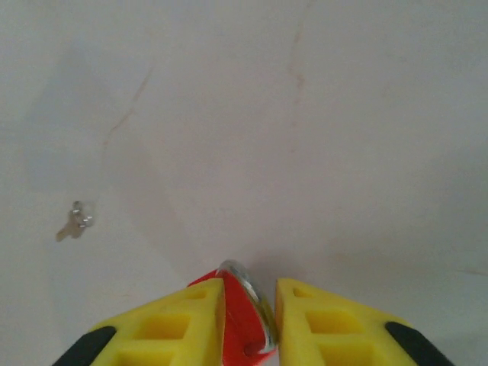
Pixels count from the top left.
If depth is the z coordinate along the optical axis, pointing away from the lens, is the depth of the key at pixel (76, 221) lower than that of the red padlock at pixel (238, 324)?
no
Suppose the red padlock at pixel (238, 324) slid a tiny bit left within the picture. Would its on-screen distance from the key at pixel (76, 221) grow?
no
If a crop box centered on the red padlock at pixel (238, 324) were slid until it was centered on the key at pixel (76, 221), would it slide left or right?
left
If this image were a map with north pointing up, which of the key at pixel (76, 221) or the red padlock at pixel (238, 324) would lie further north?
the key
